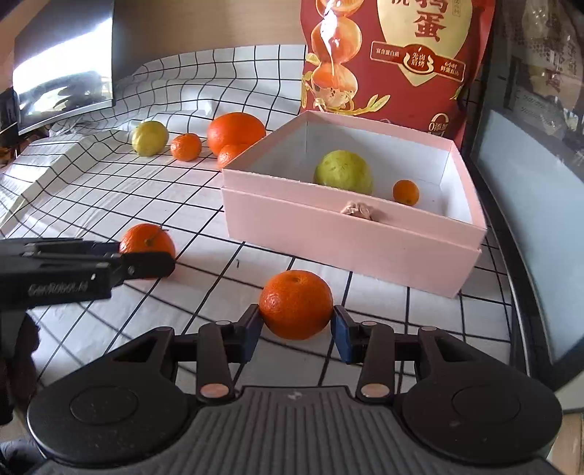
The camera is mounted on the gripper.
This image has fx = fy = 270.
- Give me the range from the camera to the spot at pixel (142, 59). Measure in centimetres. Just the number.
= 45.8
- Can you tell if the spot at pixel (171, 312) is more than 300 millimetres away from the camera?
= Nope.
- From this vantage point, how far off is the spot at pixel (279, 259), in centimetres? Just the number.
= 22.2
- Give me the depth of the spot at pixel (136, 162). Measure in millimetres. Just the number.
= 382
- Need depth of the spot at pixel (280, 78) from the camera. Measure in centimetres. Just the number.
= 42.6
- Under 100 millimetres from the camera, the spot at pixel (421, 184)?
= Nope.
